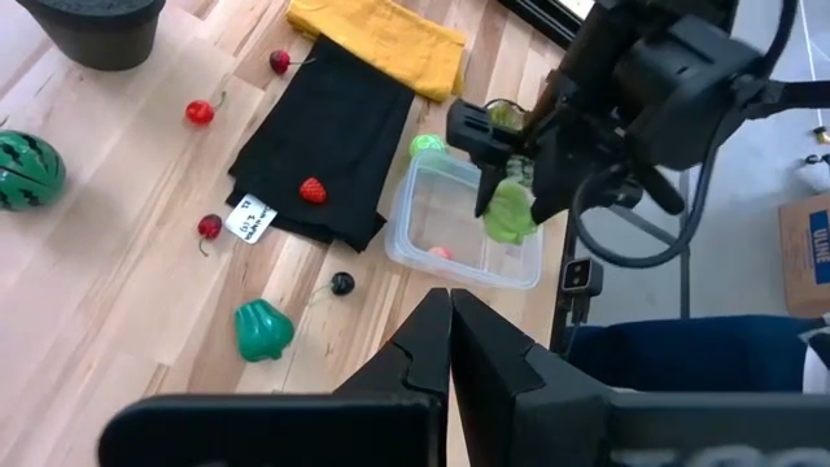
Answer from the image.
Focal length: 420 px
Operator: I need the width of the black cloth at (327,136). Give it in cm.
Robot: ~14.7 centimeters.
Operator: how wide the white tag is in cm?
Robot: ~3.6 centimeters.
